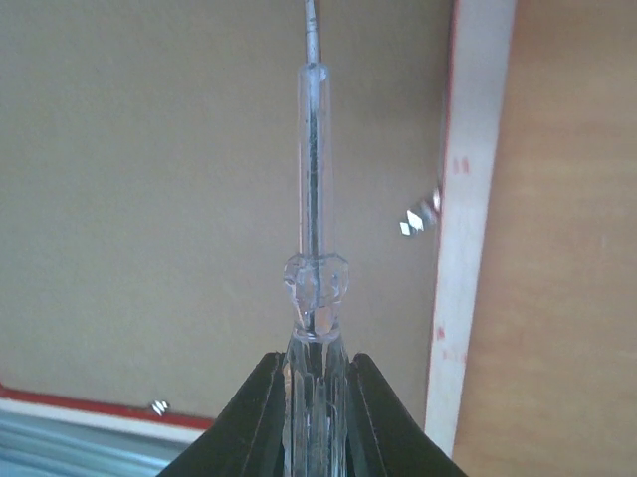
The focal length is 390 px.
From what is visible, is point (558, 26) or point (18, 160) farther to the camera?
point (18, 160)

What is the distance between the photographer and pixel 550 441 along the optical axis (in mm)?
213

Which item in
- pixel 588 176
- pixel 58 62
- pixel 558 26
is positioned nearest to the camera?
pixel 558 26

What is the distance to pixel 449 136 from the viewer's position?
0.143 metres

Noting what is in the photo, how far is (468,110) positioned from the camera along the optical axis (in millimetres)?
138

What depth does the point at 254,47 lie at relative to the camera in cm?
14.3

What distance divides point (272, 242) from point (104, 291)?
0.115 m

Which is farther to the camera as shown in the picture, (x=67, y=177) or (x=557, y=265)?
(x=67, y=177)

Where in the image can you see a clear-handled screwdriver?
(313, 198)

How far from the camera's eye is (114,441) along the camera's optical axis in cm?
32.2

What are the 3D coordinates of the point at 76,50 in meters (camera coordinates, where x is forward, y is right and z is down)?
(0.158, -0.098, -0.076)

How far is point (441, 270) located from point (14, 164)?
21.5 cm

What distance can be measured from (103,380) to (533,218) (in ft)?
0.959

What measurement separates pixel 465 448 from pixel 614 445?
7.5cm

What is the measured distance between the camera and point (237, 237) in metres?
0.188

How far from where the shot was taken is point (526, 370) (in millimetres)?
192

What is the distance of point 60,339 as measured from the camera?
10.35 inches

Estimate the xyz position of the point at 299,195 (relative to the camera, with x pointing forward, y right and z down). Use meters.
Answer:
(0.167, -0.007, -0.017)
